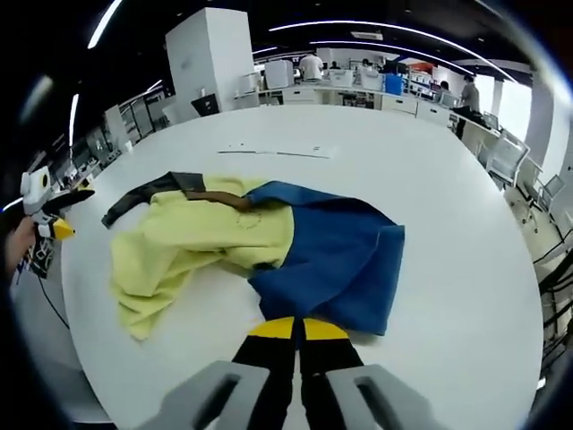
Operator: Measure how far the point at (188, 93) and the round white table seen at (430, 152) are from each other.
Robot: 326.2 centimeters
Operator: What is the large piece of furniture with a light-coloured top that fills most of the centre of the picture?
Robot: A white table
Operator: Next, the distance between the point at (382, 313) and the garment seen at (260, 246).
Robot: 13.2 centimeters
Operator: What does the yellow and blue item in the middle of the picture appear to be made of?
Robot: Fabric
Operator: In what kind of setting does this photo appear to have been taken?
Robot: It appears to have been taken in an indoor office or workspace.
